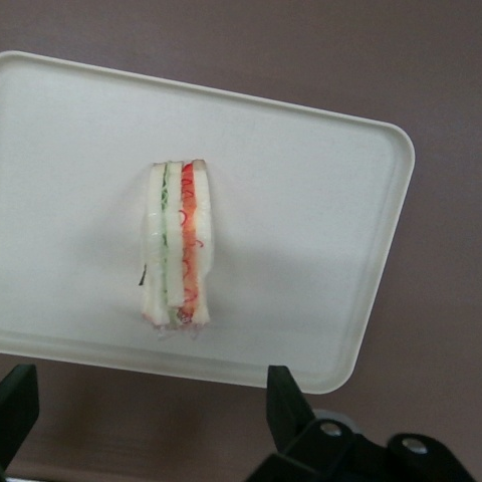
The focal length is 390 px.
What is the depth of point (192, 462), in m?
0.415
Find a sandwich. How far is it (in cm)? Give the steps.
Pixel: (180, 244)
Endpoints: (173, 327), (184, 162)
Span in the image = √((184 − 173)² + (327 − 162)²) = 165 px
Physical span ≈ 14.4 cm
Depth = focal length × physical span ÷ span in the image = 390 × 14.4 ÷ 165 = 34.0 cm
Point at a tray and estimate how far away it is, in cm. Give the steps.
Pixel: (41, 151)
Endpoints: (146, 372), (201, 87)
Span in the image = √((201 − 146)² + (372 − 87)²) = 290 px
Physical span ≈ 27.1 cm
Depth = focal length × physical span ÷ span in the image = 390 × 27.1 ÷ 290 = 36.4 cm
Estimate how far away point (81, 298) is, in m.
0.367
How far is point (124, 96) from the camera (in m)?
0.328
